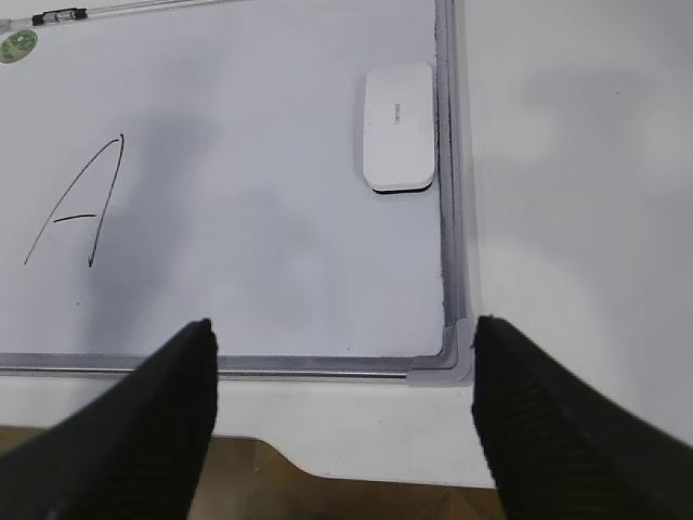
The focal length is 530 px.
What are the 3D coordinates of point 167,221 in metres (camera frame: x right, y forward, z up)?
(-0.173, 0.508, 0.018)

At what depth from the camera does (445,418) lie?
1.280 feet

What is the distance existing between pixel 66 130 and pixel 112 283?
0.21m

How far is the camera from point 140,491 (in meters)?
0.08

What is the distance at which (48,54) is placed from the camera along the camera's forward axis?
2.150 feet

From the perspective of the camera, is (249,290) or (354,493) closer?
(354,493)

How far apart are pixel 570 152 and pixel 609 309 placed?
14.3 cm

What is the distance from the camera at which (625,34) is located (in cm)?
50.8

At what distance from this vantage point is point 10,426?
454 millimetres

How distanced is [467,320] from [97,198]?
381 millimetres

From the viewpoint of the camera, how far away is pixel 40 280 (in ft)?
1.66

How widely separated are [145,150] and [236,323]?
228 mm

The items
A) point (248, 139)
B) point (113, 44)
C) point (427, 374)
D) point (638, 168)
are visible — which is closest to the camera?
point (427, 374)

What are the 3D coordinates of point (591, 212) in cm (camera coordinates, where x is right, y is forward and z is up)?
(19.9, 43.7, 2.2)

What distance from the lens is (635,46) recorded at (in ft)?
1.64

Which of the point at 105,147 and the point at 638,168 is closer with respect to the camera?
the point at 638,168

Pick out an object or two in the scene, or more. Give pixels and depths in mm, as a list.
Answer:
- white table (379, 433): 394 mm

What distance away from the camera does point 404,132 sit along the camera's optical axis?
45.8 centimetres
